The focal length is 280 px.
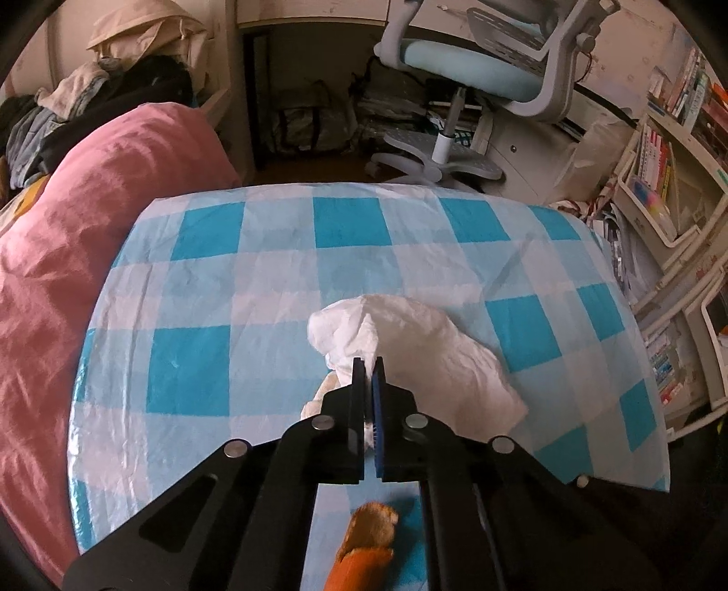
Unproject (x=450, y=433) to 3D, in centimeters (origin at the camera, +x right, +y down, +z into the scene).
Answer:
(2.5, 3.9, 7.0)

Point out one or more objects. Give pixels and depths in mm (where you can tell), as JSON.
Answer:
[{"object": "pink quilt", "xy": [68, 255]}, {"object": "light-blue office chair", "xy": [478, 73], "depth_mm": 360}, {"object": "blue-and-white checked tablecloth", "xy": [273, 255], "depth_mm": 186}, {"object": "orange peel", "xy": [369, 537], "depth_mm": 89}, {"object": "white plastic bag", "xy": [423, 346], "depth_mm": 149}]

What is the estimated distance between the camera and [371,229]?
0.210m

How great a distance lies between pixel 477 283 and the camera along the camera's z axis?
0.193 meters

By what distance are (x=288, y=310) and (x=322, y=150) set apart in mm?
1055

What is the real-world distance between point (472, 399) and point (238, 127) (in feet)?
3.082

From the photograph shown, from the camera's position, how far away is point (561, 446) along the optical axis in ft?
0.425

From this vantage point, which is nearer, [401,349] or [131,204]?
[401,349]

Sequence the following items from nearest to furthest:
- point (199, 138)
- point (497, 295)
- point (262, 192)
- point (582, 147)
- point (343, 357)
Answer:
1. point (343, 357)
2. point (497, 295)
3. point (262, 192)
4. point (199, 138)
5. point (582, 147)

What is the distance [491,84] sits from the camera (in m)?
0.367

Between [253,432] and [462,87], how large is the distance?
0.795 meters

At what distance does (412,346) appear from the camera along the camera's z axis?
0.146 metres

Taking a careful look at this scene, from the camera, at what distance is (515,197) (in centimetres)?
79.0

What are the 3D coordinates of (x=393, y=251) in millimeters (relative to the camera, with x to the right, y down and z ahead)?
(23, -33, 201)

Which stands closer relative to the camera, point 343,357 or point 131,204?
point 343,357

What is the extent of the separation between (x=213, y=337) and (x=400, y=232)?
6.00 inches

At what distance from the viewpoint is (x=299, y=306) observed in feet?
0.551

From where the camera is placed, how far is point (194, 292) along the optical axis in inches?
6.39
